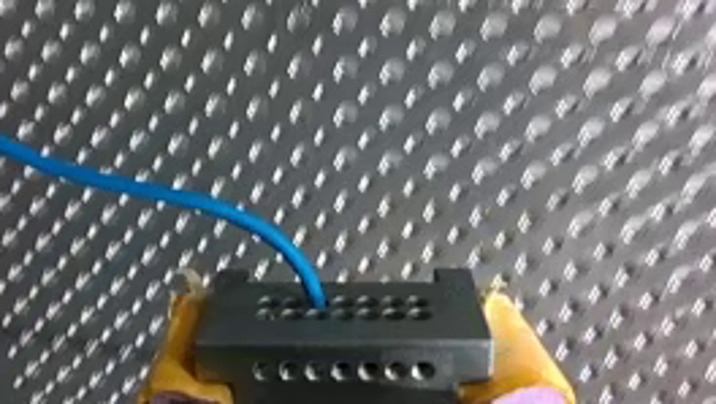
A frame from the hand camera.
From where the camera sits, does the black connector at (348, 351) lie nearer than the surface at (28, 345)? yes
